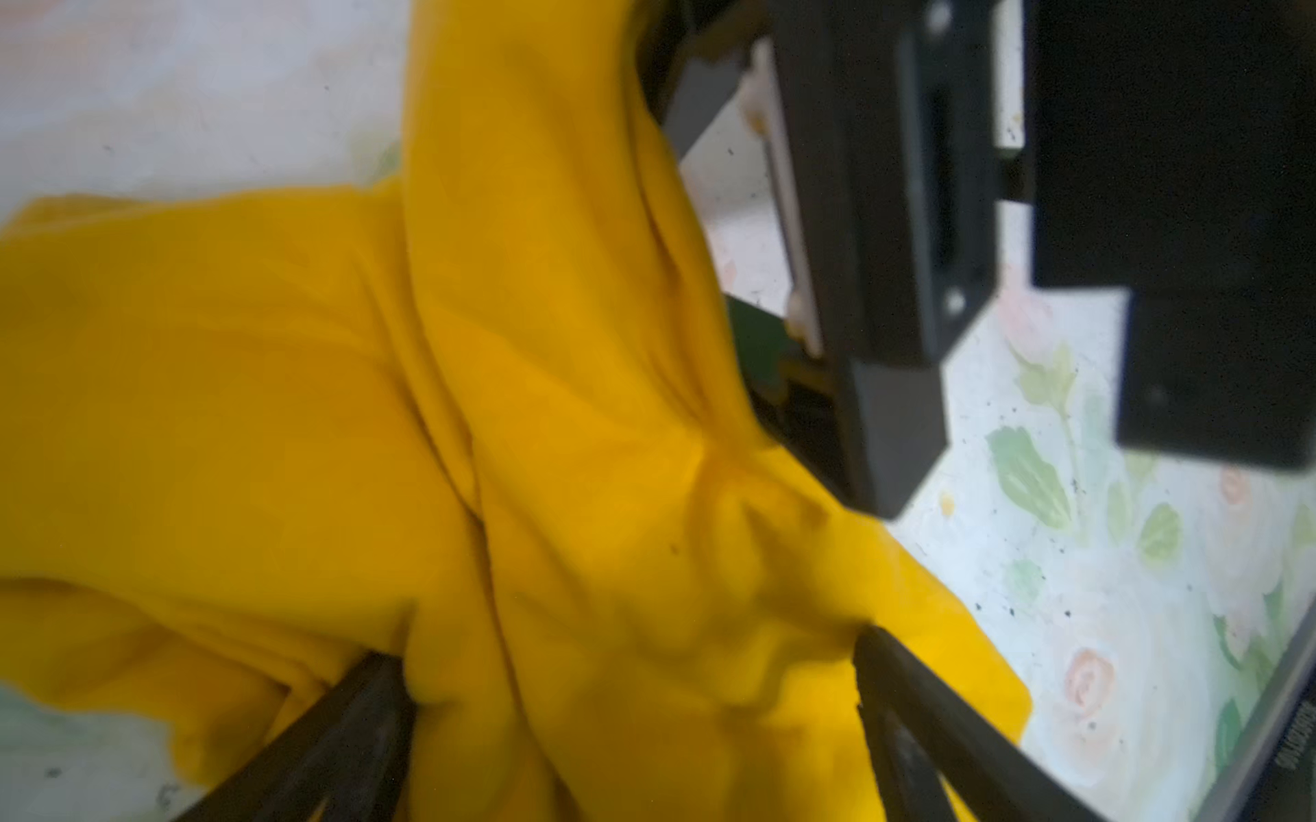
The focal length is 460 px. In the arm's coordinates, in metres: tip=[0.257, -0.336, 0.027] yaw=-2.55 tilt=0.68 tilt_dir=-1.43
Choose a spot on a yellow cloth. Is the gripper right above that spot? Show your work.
Yellow cloth: pixel (381, 418)
Spot straight below the gripper: (637, 662)
Offset right in the picture: about -0.051 m
Offset up in the picture: about 0.046 m
Picture right, in the arm's axes = (cos(yaw), sin(yaw)) = (cos(-2.55), sin(-2.55)) = (-0.830, -0.558)
Picture up, in the arm's axes = (-sin(yaw), cos(yaw)) = (0.558, -0.830)
Move = offset right * picture right + offset up * picture up = -0.051 * (-0.830, -0.558) + 0.046 * (0.558, -0.830) = (0.068, -0.010) m
New position = tip + move = (0.257, -0.336) + (0.068, -0.010) = (0.325, -0.346) m
Length of the move = sqrt(0.068^2 + (-0.010)^2) = 0.069 m
Lined up (within 0.02 m)? 0.069 >= 0.02, so no
